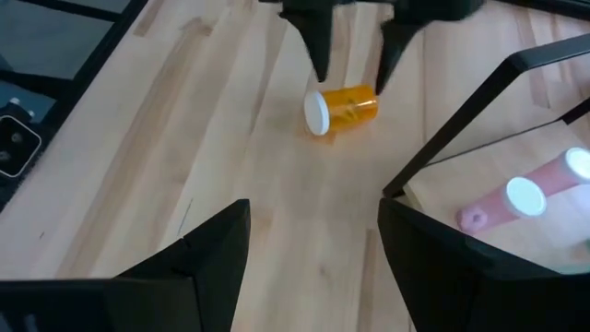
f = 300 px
Prompt: To keep clear of the small bottle near (514, 202), should the operator jog the gripper to the left or right, as seen in the camera image?
A: left
B: right
Response: A: left

Prompt: Which direction, left or right as seen by the camera, moves the small bottle near (514, 202) horizontally farther from the orange bottle near (341, 109)?
A: left
B: right
Response: B: right

Prompt: Of the statements the small bottle near (514, 202) is nearer or the white cap near (314, 105) is nearer, regarding closeness to the lens, which one holds?
A: the white cap is nearer
B: the small bottle is nearer
Response: B: the small bottle is nearer

Prompt: Were the two exactly the same model, which would appear bigger in this gripper's view, the small bottle near (514, 202) or the white cap near (314, 105)?
A: the small bottle
B: the white cap
Response: A: the small bottle

